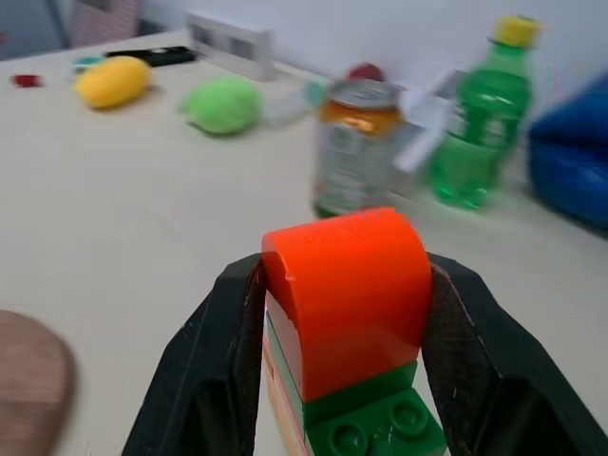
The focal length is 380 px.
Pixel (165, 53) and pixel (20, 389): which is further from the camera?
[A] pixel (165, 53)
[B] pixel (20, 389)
[A] pixel (165, 53)
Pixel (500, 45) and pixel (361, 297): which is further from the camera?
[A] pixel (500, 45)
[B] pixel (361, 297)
[A] pixel (500, 45)
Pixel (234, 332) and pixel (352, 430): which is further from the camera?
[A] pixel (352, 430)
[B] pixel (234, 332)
[A] pixel (352, 430)
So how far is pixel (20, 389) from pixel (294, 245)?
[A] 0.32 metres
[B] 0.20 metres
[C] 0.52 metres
[B] 0.20 metres
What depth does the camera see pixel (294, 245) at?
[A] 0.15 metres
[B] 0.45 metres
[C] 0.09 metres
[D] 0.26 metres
[C] 0.09 metres
